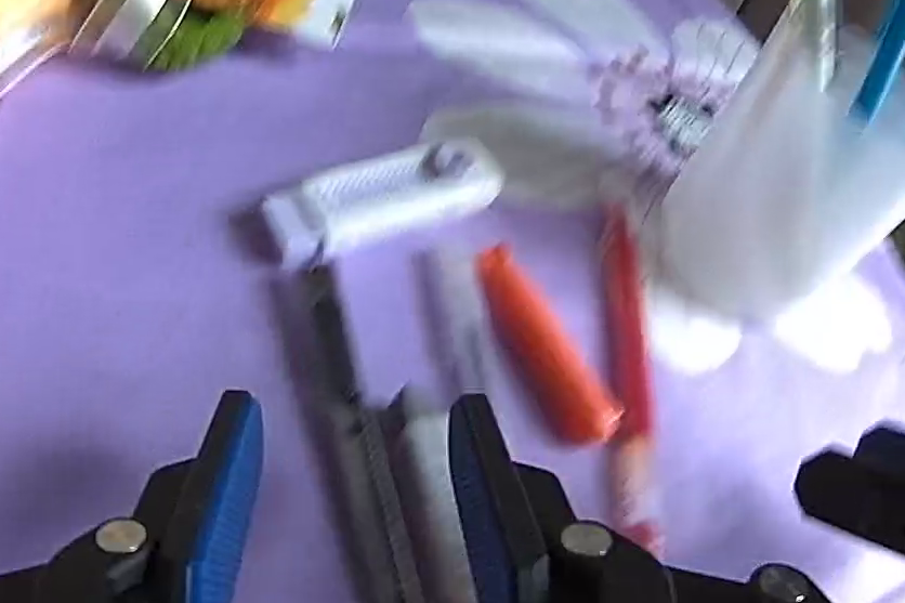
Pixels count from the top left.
If you numbered the black pen at (352,459) and the orange cap at (542,345) from right to left, which would get number 1: the black pen at (352,459) or the orange cap at (542,345)?
Answer:
the orange cap
If the black pen at (352,459) slid into the orange cap at (542,345), which way would the orange cap at (542,345) get knocked from the camera's view, right or left?
Answer:
right
From the camera's view, is the claim 'the white correction tape is not right of the red pen at (624,339)' mistaken?
Answer:
no
In a mirrored copy of the camera image, which side of the white correction tape would the red pen at (624,339) appear on: left or right?
Answer:
left
